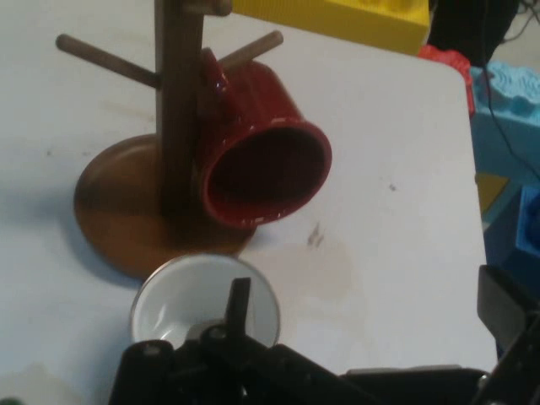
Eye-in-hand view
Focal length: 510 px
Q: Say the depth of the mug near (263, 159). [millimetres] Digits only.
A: 409
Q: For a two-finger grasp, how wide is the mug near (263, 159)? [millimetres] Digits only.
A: 89
